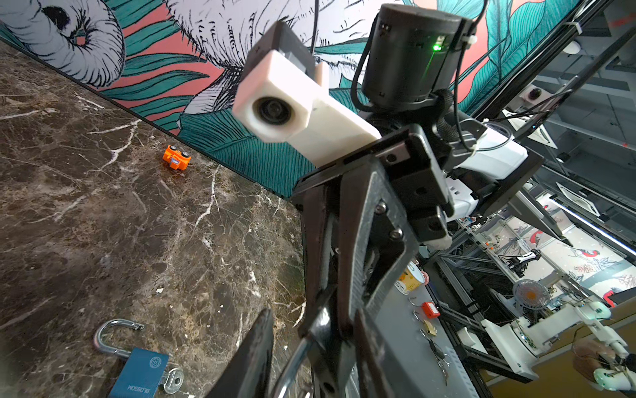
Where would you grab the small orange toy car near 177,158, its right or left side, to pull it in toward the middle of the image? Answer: Right.
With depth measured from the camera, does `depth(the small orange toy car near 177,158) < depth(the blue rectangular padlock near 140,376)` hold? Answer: No.
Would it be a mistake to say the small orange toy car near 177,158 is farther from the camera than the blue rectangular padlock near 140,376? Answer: No.
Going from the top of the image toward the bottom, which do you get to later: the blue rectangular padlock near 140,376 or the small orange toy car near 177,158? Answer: The blue rectangular padlock.
